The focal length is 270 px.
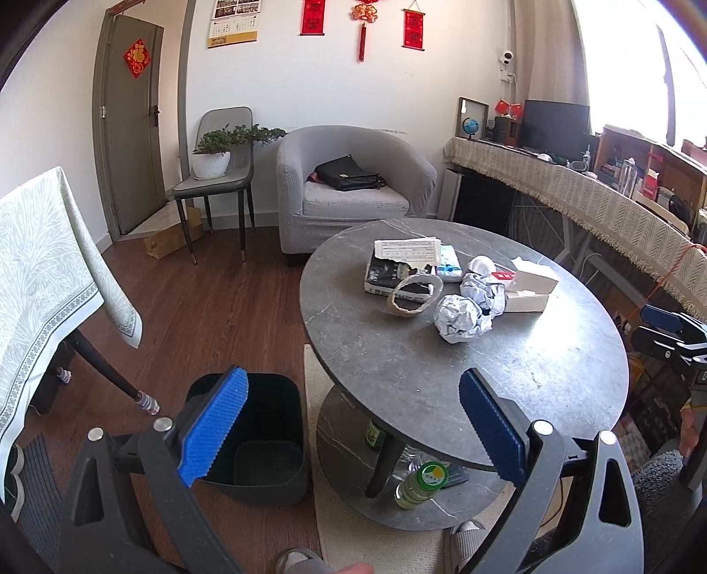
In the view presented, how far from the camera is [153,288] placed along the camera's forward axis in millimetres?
1106

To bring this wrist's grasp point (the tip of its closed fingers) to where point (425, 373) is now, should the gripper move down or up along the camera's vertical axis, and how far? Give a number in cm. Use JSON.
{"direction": "down", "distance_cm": 3.3}

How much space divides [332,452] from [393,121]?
67.86 inches

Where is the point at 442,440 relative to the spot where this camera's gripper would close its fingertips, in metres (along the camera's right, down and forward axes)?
(0.065, 0.070, 0.032)

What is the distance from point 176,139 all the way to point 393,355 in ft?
10.426

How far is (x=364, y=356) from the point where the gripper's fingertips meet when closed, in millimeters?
99

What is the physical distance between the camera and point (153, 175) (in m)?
1.916

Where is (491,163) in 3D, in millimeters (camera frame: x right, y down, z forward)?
(748, -692, 1193)

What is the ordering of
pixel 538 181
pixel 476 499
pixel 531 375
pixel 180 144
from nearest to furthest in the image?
pixel 531 375 < pixel 476 499 < pixel 538 181 < pixel 180 144

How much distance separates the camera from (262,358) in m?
0.849

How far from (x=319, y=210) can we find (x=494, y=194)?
1168 mm

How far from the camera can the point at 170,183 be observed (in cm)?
226.6

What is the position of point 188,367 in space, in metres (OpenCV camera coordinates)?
(-0.548, 0.254, 0.776)

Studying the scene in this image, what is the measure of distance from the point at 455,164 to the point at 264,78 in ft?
4.365

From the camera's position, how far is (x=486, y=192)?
149.2 cm

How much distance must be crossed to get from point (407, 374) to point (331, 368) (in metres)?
0.062

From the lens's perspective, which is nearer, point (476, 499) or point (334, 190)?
point (476, 499)

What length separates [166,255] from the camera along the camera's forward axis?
1.382m

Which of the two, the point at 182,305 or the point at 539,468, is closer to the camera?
the point at 539,468

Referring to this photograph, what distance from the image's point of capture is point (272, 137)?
1.249 meters

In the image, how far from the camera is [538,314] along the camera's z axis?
0.286 metres

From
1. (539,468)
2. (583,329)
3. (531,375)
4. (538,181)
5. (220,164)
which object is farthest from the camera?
(220,164)

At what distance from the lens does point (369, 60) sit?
1184mm

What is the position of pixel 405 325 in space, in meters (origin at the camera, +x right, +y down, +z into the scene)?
(0.054, 0.032, 0.262)

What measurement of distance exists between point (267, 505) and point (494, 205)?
189.1cm

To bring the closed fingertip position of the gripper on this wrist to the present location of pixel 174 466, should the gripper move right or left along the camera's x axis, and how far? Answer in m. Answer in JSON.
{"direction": "left", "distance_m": 0.046}
